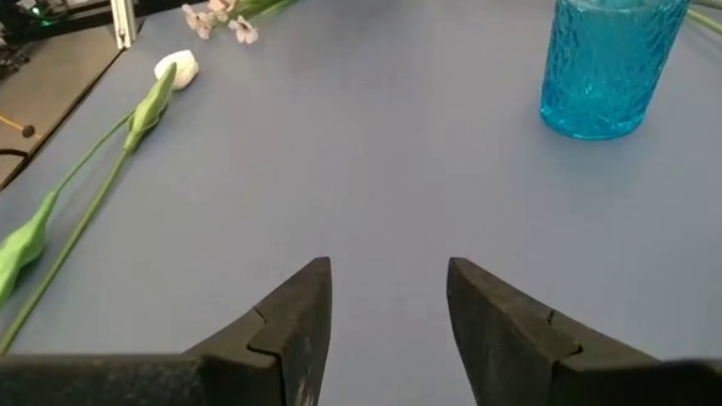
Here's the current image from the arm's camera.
**How far would I have to move to get from the surface at (581, 135) to the surface at (379, 319) in a straight line? (in centimeters) Reply in plain English.**
Best guess: 17.7 cm.

**How far is the surface at (217, 101) from me, looking through this camera? (in centimeters) Reply in plain English.**
Depth: 38.5 cm.

**What's the depth to the surface at (706, 225)? (in centimeters) Reply in plain English.**
It's 20.3 cm away.

**Give me the range from the camera to the surface at (552, 405). (in centimeters) Reply in plain English.**
Looks like 6.0 cm.

**Can you tell how much farther the camera is from the surface at (581, 135) than from the surface at (356, 394)? (in centimeters) Reply in plain English.**
7.8 cm behind.

**What's the camera depth reading for the surface at (351, 330)? (in centimeters) Reply in plain English.**
That's 20.2 cm.

